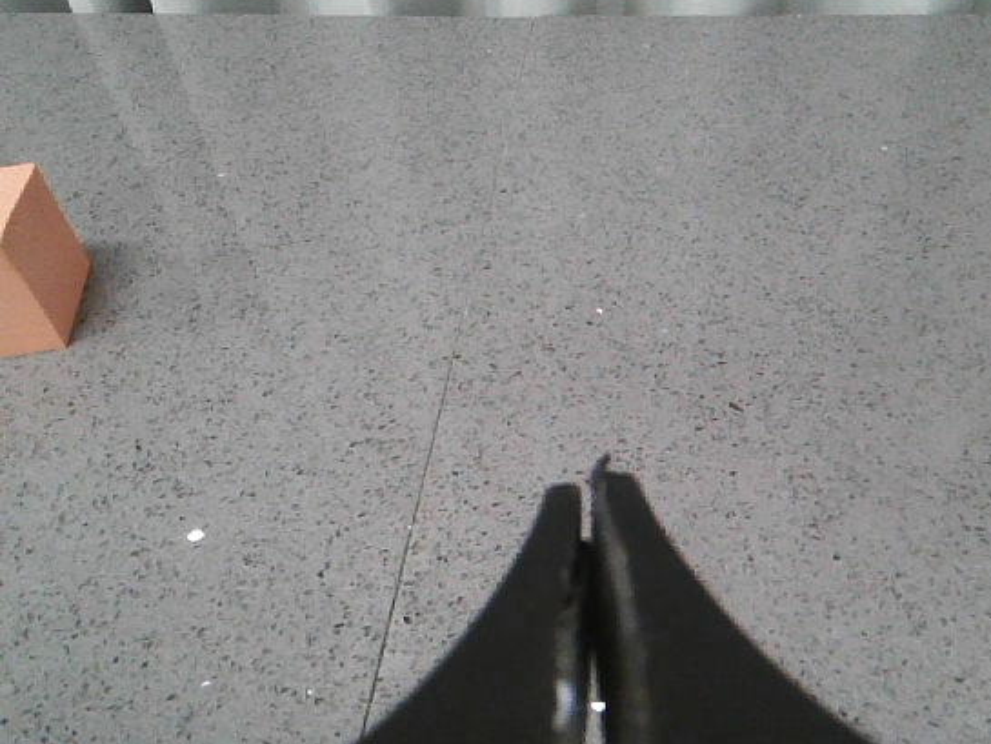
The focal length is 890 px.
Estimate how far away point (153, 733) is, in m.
0.281
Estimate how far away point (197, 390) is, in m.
0.386
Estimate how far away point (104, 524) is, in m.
0.338
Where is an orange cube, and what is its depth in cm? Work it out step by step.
Location: (31, 259)
Edges: (45, 182), (45, 350)
Span in pixels = 350 - 182 = 168 px
Physical span: about 7.7 cm
Depth = focal length * physical span / span in pixels = 890 * 7.7 / 168 = 40.8 cm
